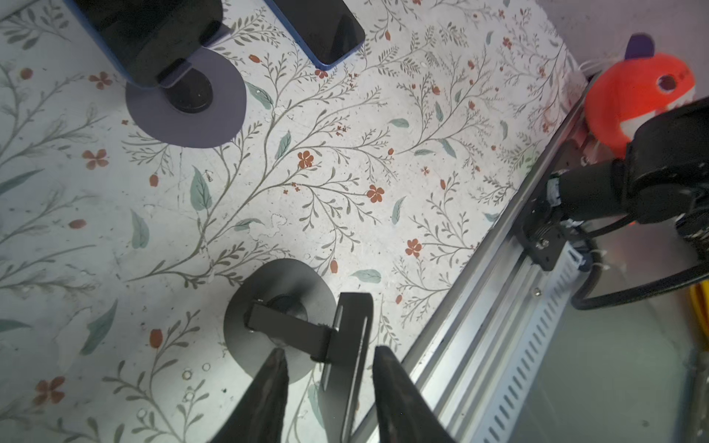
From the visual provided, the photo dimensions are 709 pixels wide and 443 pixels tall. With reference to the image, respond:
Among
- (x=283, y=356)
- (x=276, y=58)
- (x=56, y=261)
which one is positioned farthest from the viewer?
(x=276, y=58)

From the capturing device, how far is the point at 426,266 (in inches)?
9.78

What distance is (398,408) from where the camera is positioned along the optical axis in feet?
0.208

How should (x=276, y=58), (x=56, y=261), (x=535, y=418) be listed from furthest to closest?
(x=535, y=418) → (x=276, y=58) → (x=56, y=261)

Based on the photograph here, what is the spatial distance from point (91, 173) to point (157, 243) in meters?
0.060

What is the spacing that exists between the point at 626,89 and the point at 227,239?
0.528 meters

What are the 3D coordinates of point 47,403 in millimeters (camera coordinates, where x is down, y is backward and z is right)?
(99, -141, -163)

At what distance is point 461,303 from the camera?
257 millimetres

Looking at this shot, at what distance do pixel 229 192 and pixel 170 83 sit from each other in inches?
2.98

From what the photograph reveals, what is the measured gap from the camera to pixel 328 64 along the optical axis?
0.775 ft

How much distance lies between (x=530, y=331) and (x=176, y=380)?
1.160ft

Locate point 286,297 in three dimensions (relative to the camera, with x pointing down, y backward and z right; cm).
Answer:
(5.7, -19.4, -3.7)

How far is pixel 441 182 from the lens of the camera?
0.899 ft

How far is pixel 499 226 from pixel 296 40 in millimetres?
293

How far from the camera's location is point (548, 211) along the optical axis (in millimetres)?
314

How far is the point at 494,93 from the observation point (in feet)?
1.096

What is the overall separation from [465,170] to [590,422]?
12.25 inches

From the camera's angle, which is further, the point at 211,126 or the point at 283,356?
the point at 211,126

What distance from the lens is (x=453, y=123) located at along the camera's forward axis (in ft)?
0.973

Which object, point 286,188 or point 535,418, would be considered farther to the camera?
point 535,418

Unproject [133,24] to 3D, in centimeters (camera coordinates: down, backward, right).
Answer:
(-8.4, -11.3, -9.1)

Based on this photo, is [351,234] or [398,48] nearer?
[351,234]

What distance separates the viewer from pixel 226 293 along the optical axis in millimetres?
182
